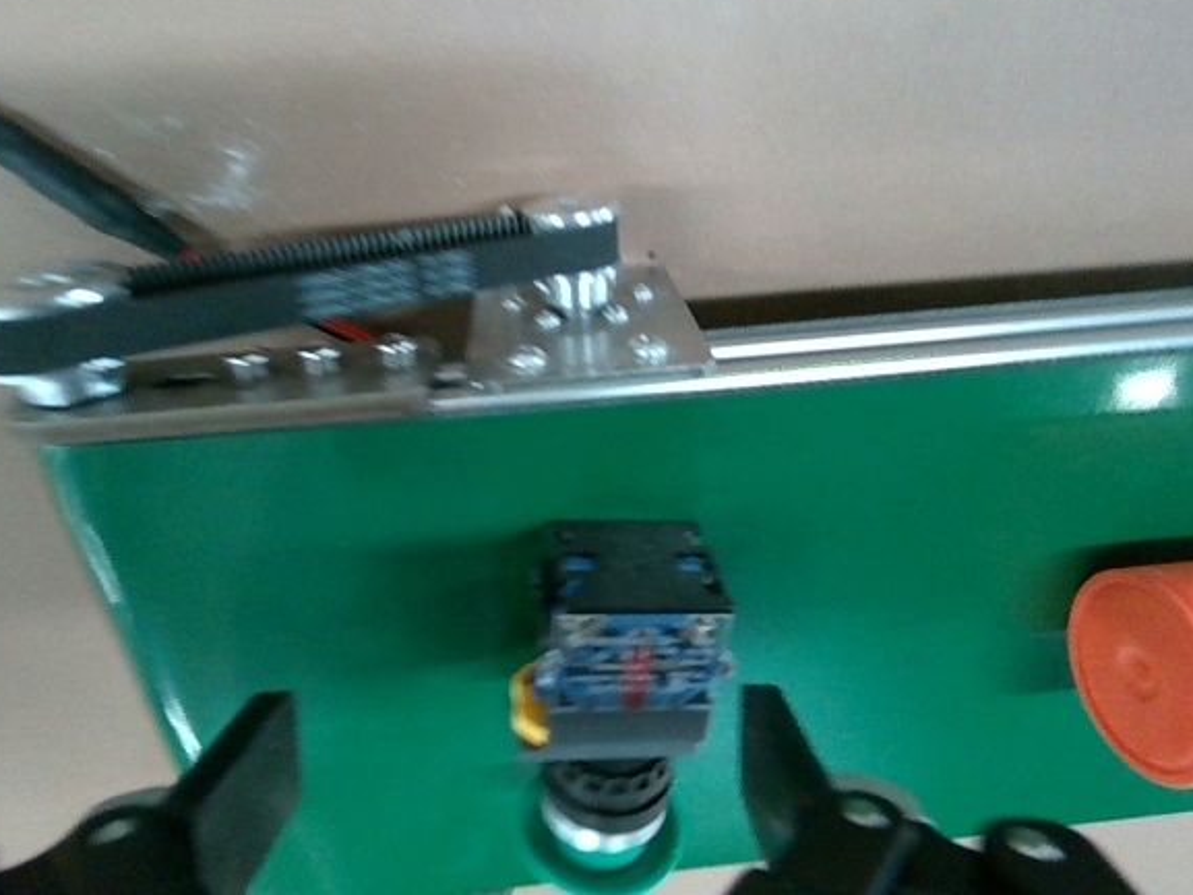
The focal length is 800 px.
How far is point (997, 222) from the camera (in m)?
0.215
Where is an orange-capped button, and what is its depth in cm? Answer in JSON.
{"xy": [1148, 627], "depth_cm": 17.1}
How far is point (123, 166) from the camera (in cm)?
19.2
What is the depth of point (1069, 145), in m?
0.207
